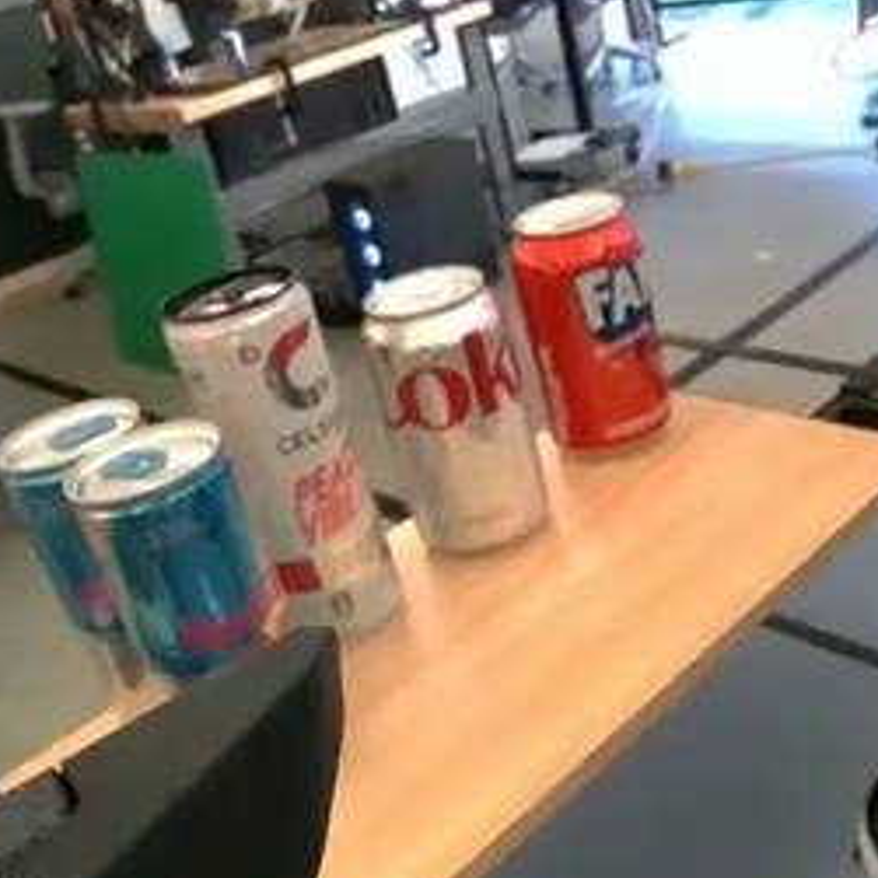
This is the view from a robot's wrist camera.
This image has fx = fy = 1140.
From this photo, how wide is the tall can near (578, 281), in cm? 5.6 cm
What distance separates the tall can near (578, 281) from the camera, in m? 0.503 m
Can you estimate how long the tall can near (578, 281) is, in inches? 4.6 in
